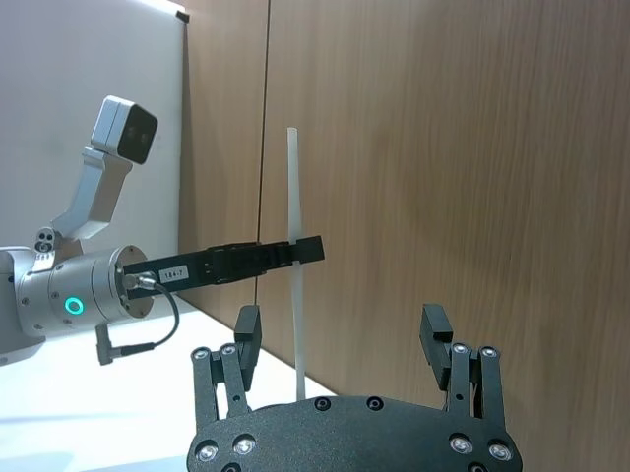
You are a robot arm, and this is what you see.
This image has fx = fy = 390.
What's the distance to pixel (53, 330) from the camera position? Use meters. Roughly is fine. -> 0.31 m
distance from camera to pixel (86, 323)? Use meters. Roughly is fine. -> 0.30 m
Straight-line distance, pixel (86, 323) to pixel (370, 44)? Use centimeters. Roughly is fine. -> 41 cm
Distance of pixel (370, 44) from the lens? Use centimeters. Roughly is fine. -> 46 cm
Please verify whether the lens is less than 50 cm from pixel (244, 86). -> No
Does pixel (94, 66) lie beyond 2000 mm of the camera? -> No
